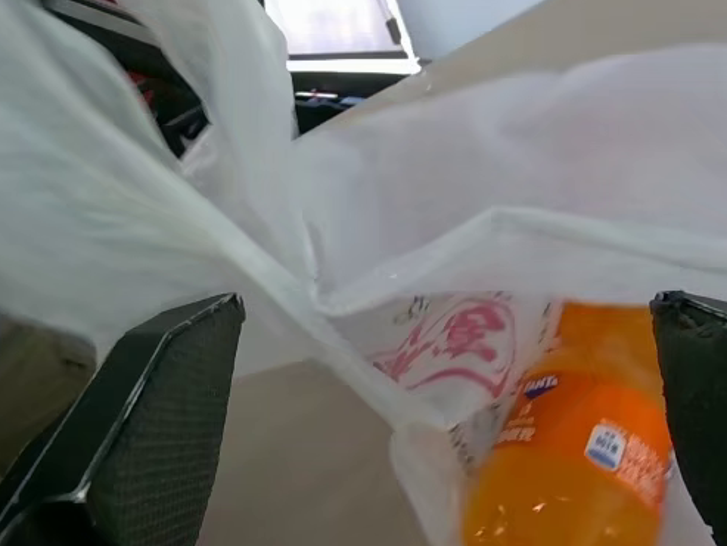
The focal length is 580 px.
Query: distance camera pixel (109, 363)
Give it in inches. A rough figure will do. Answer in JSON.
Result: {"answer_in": 3}
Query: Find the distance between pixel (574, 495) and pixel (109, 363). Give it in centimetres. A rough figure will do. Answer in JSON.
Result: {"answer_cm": 13}
